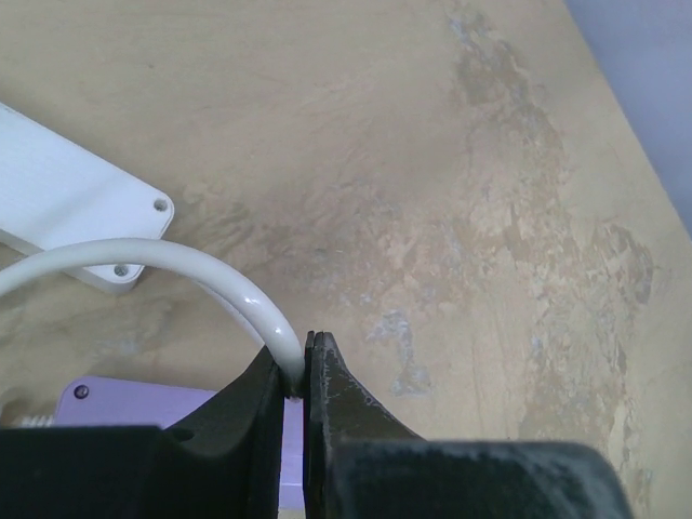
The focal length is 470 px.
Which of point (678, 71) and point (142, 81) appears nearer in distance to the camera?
point (142, 81)

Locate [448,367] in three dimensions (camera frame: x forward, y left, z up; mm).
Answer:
(311, -68, -72)

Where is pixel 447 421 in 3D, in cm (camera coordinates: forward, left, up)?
(30.2, -6.5, -10.5)

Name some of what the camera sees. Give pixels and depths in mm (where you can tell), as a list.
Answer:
- white cable (133, 254)
- purple socket strip (144, 403): 200 mm

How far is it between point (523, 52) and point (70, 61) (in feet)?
1.174

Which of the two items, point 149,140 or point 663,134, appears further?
point 663,134

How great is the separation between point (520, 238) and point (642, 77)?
27.0 cm

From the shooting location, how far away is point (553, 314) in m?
0.365

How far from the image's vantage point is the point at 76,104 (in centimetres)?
23.8

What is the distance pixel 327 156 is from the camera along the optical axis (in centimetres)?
30.1

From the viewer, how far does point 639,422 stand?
386 mm

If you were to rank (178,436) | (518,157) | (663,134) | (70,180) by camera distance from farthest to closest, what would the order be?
(663,134), (518,157), (70,180), (178,436)

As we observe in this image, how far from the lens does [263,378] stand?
0.346 ft

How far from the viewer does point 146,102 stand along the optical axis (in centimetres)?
25.5

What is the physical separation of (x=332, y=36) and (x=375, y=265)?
0.163 metres

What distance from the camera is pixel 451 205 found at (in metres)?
0.340

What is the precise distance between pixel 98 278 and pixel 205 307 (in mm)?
58

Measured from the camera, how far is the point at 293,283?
27.3cm
